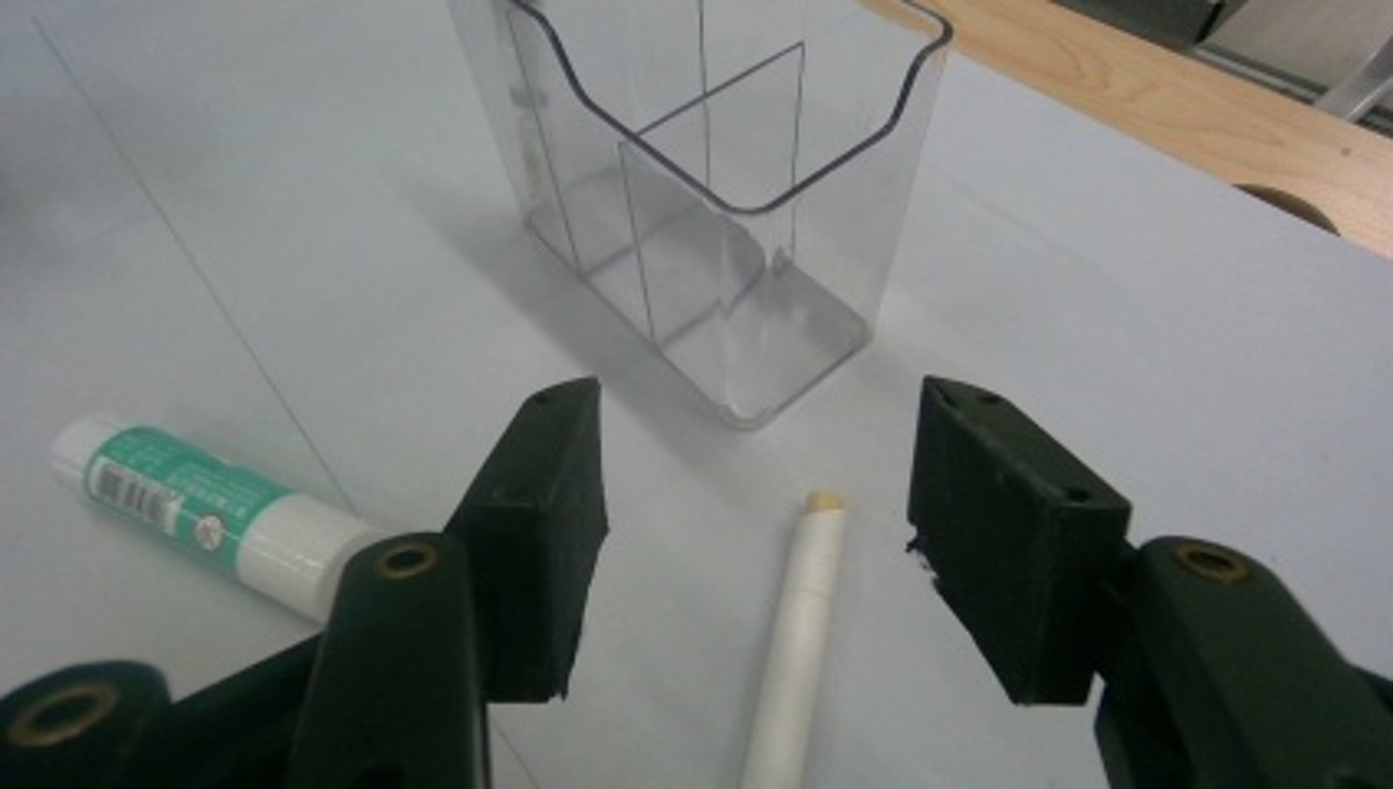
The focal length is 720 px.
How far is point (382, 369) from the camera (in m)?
0.233
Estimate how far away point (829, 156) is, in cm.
19.7
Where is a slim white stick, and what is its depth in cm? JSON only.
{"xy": [796, 649], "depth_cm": 17.0}
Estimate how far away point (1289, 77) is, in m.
1.298
